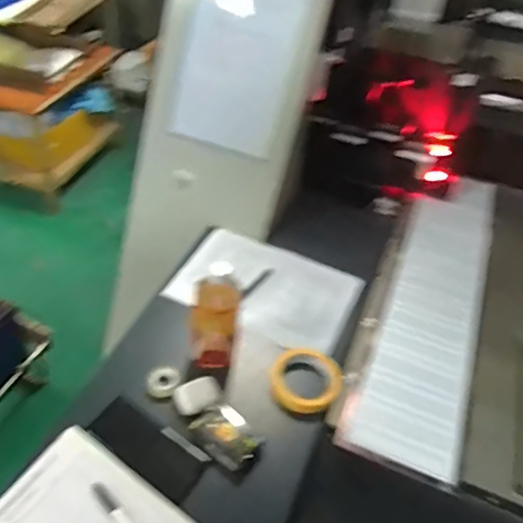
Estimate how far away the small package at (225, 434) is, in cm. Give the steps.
Opposite edges: (203, 412), (254, 463)
True size: about 9.7 cm
Apparent size = sqrt((254 - 203)^2 + (463 - 412)^2) = 72 px
Focal length: about 530 px
Distance from the camera = focal length * true size / apparent size = 530 * 9.7 / 72 = 71.4 cm
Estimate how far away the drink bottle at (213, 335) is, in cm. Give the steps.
Opposite edges: (230, 265), (214, 378)
True size: about 16.3 cm
Apparent size = sqrt((230 - 214)^2 + (378 - 265)^2) = 114 px
Distance from the camera = focal length * true size / apparent size = 530 * 16.3 / 114 = 75.8 cm
